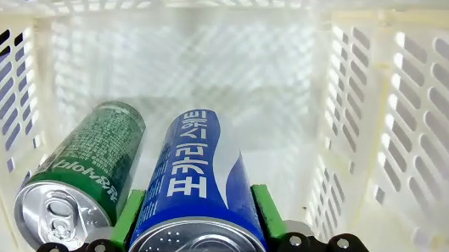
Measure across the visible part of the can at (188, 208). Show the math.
Real size ≈ 4.4 cm
Edge pixels: (141, 208), (255, 208)
Apparent size = 255 - 141 = 114 px
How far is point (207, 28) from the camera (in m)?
0.226
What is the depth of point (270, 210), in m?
0.123
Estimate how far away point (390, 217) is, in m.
0.140
